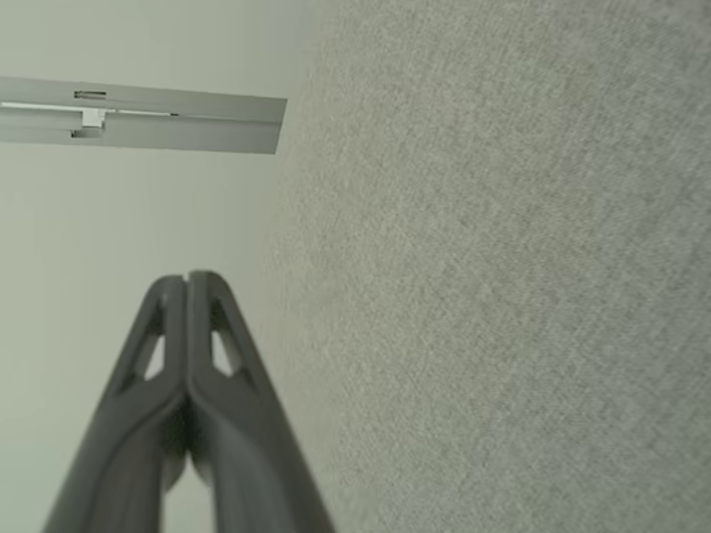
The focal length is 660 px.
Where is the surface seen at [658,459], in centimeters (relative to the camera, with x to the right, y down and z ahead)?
(6.5, 4.2, 17.0)

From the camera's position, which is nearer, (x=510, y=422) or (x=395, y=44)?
(x=510, y=422)

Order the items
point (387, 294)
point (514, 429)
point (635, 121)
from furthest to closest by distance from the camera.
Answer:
point (387, 294) > point (514, 429) > point (635, 121)

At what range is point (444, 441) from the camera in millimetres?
240

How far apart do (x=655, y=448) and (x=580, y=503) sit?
2.9 centimetres

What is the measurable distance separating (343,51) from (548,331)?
191 millimetres

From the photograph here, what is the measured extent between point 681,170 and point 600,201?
0.021m

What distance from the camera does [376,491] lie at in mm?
280

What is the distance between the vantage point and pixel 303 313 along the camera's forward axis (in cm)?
36.4

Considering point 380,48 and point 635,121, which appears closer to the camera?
point 635,121

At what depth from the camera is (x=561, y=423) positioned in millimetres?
194

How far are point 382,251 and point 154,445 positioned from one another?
0.215 m

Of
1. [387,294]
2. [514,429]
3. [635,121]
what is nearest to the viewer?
[635,121]

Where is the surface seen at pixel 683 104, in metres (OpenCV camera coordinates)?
(0.069, -0.035, 0.164)

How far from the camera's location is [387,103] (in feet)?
0.939

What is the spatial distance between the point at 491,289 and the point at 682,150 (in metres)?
0.069

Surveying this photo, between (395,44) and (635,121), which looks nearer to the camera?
(635,121)

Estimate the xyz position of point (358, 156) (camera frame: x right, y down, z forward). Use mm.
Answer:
(1, -50, 308)

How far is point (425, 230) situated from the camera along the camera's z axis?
25.3cm

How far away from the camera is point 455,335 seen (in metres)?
0.235

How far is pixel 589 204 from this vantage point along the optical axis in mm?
187

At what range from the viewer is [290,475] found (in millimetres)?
69
